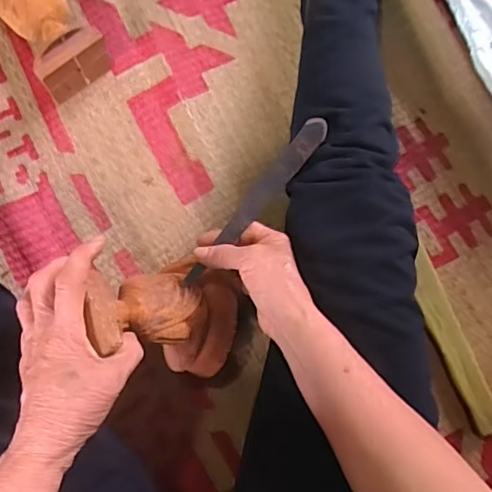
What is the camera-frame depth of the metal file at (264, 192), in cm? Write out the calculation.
Edges: (325, 119), (185, 286)
Real size parallel to the image plane ~ 20.1 cm
Size in the image = sqrt((325 - 185)**2 + (286 - 119)**2) = 218 px
Focal length ~ 530 px
Depth = focal length * real size / size in the image = 530 * 20.1 / 218 = 48.9 cm
